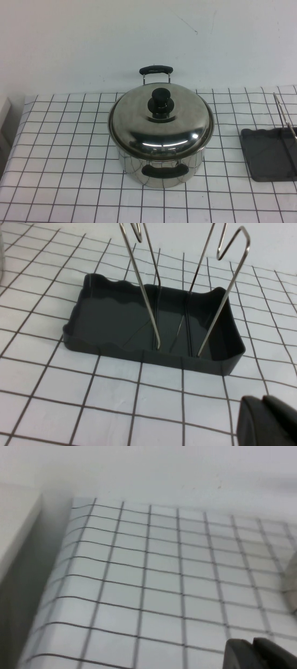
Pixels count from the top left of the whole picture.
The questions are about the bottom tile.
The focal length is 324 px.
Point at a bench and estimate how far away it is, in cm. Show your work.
Position in the image: (157, 608)
Opposite edges: (40, 601), (283, 601)
Apparent size = 283 - 40 = 243 px
Actual size ≈ 30.8 cm
Distance = focal length × actual size / apparent size = 324 × 30.8 / 243 = 41.1 cm
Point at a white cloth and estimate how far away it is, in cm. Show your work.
Position in the image: (130, 587)
Opposite edges: (40, 602), (283, 602)
Apparent size = 283 - 40 = 243 px
Actual size ≈ 30.7 cm
Distance = focal length × actual size / apparent size = 324 × 30.7 / 243 = 40.9 cm
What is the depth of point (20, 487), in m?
0.573
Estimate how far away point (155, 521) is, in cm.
55.1
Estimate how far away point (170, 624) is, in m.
0.365
